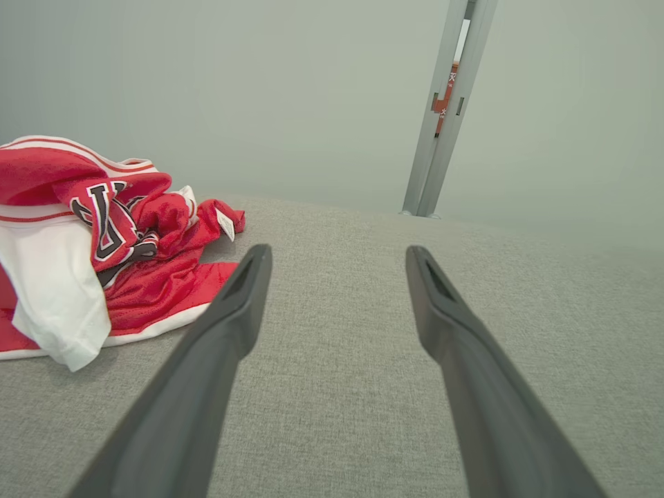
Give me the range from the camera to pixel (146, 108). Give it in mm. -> 686 mm.
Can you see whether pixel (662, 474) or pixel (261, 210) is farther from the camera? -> Pixel (261, 210) is further.
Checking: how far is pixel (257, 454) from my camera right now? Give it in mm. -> 192 mm from the camera.
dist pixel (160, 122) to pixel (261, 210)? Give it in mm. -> Somewhere around 437 mm.
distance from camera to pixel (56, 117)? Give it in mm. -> About 697 mm.
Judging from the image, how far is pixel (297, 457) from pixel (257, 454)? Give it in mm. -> About 22 mm apart.
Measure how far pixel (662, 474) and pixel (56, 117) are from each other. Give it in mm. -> Roughly 1033 mm in a straight line.
